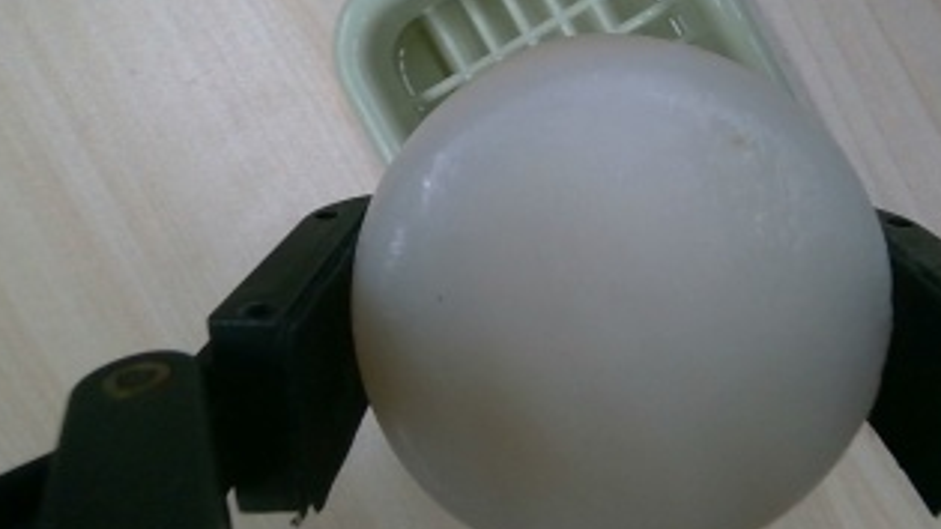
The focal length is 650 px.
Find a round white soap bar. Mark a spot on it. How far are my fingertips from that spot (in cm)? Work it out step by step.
Where the fingertips would meet: at (588, 225), depth ≈ 11.2 cm
Round white soap bar: at (622, 270), depth ≈ 7.2 cm
Forward = object depth - fingertip depth = 7.2 - 11.2 = -4.0 cm
Right of the fingertips ≈ 0.1 cm
Down from the fingertips ≈ 0.3 cm
Distance = √(forward² + right² + down²) = √((-4.0)² + 0.1² + 0.3²) = 4.0 cm
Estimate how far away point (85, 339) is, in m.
0.183
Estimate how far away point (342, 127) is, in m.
0.176
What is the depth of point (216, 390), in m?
0.067
